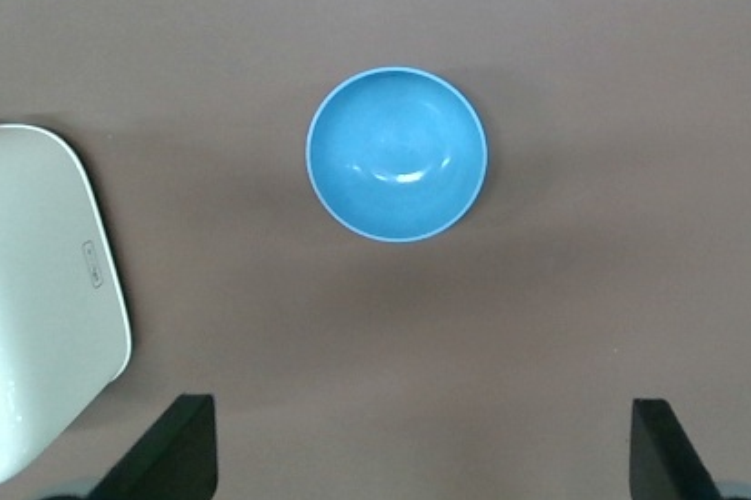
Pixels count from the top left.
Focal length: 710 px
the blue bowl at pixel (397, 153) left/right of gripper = left
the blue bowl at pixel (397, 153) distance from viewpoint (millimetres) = 572
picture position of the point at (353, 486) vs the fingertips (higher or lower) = lower
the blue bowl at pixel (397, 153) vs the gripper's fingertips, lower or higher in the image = higher
